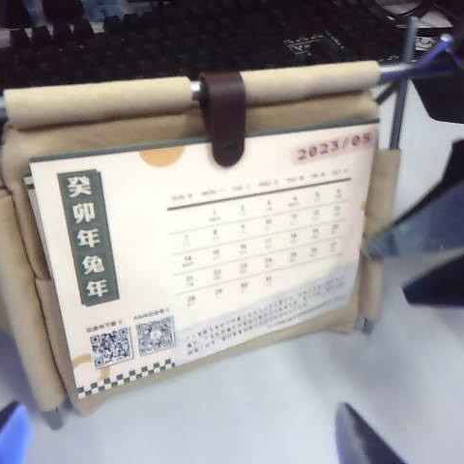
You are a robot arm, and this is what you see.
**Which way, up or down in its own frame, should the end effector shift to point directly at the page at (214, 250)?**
down

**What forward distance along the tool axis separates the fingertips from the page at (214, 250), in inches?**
4.4

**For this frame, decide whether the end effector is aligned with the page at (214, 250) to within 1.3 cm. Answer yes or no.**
no

